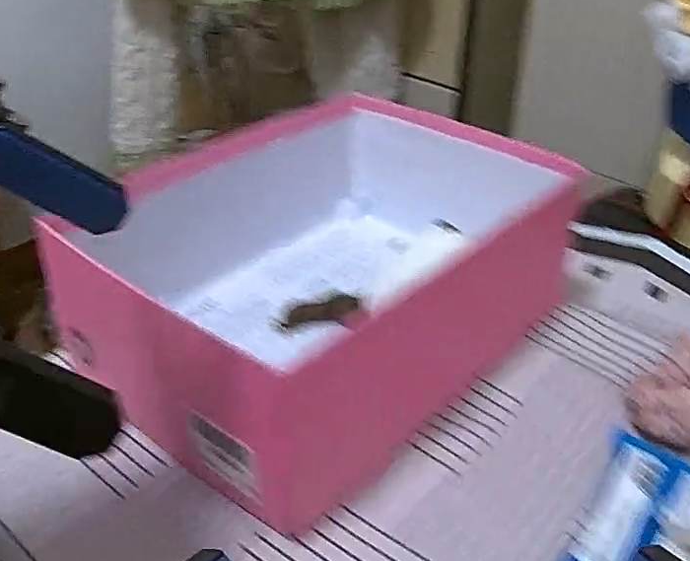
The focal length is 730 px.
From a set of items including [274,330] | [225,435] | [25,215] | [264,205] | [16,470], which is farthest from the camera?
[25,215]

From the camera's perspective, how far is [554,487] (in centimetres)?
38.7

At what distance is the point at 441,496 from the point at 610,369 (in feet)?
0.566

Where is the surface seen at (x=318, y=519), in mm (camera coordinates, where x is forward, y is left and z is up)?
(359, 15, -120)

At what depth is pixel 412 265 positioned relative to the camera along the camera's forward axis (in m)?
0.453

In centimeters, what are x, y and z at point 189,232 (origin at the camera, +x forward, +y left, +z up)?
(49.8, 10.7, 3.5)

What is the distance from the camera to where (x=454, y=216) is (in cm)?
55.9

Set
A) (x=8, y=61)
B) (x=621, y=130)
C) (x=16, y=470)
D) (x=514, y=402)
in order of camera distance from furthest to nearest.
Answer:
(x=8, y=61) → (x=621, y=130) → (x=514, y=402) → (x=16, y=470)

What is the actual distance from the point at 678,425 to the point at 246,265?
329mm

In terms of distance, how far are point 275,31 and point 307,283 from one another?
1.185 meters

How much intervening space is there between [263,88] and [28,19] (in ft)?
1.952

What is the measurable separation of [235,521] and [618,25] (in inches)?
38.97

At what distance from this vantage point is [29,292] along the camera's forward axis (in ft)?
4.765

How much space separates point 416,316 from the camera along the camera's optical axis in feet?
1.164

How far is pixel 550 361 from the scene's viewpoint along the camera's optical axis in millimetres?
482

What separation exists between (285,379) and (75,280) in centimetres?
16.3

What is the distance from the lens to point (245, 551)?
0.347 meters

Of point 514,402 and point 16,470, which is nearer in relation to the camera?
point 16,470

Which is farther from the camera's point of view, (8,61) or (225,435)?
(8,61)

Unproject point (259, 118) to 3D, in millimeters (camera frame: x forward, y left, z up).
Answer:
(1781, 213, 401)

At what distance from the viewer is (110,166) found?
1.841 meters

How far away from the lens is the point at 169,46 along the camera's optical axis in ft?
3.851
